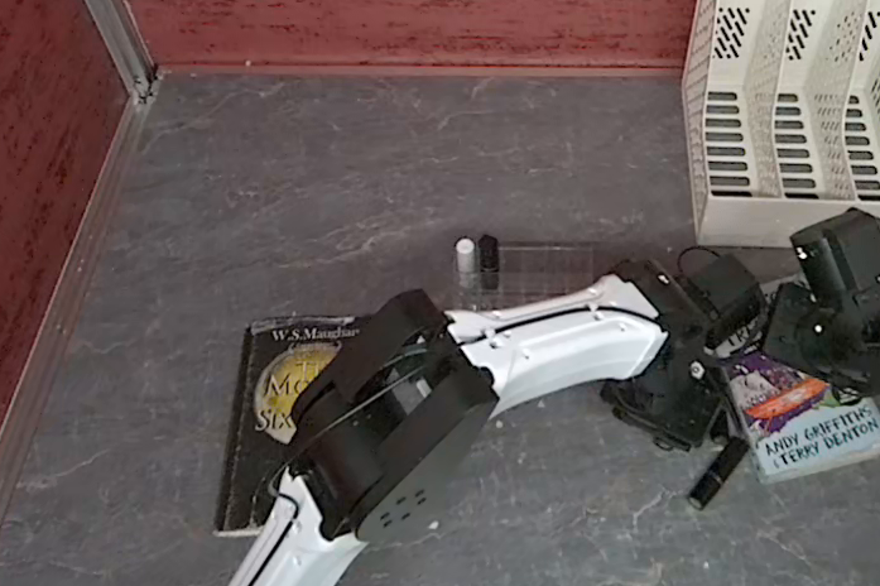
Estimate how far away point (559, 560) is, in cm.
84.2
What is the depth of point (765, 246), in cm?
105.4
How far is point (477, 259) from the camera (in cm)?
95.6
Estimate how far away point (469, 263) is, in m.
0.961
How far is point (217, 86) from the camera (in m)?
1.220
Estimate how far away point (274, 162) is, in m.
1.138
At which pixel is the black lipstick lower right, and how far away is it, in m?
(702, 491), 0.867 m
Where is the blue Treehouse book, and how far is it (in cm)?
(797, 423), 90.1 cm
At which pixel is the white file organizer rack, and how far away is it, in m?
(803, 54), 1.177 m
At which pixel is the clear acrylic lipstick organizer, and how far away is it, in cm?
(525, 278), 101.2 cm
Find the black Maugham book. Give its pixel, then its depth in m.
(272, 356), 0.948 m
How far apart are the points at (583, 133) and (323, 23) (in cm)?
37.7
